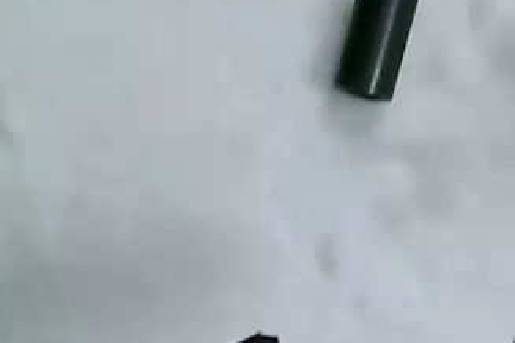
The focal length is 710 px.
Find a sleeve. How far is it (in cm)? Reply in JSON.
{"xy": [374, 36], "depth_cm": 21.3}
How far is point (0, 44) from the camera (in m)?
0.245
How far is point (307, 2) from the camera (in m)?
0.233
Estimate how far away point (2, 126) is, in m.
0.245
